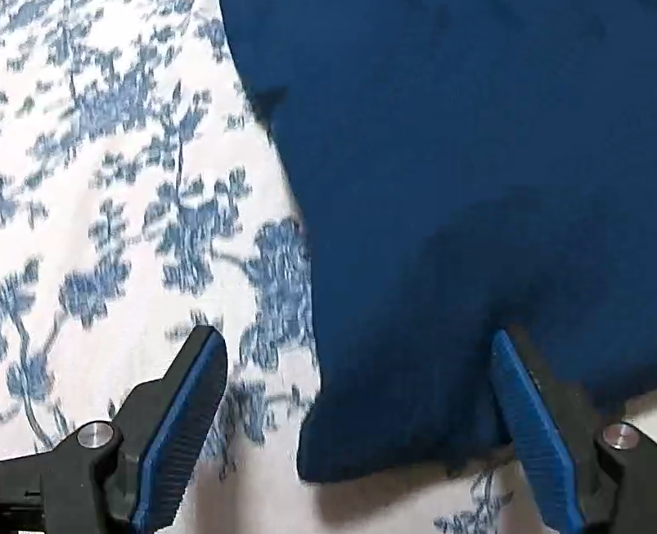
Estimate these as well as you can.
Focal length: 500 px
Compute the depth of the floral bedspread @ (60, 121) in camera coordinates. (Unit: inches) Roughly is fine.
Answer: The camera is 9 inches from the floral bedspread @ (60, 121).
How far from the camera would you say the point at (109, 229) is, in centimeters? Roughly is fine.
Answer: 18 centimeters or so.
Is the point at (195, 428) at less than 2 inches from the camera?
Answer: no
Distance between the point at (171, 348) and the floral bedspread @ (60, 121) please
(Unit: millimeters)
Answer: Somewhere around 168 millimeters.
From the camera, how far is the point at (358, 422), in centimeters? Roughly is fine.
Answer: It's roughly 12 centimeters from the lens.
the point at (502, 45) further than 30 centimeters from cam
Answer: no
